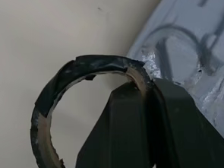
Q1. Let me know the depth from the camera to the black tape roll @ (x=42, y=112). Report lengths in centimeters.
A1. roughly 8.6 cm

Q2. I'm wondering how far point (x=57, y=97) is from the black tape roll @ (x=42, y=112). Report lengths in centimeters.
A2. roughly 0.6 cm

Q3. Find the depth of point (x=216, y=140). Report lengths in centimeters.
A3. roughly 6.8 cm

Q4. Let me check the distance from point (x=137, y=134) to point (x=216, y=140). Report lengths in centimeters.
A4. roughly 1.9 cm

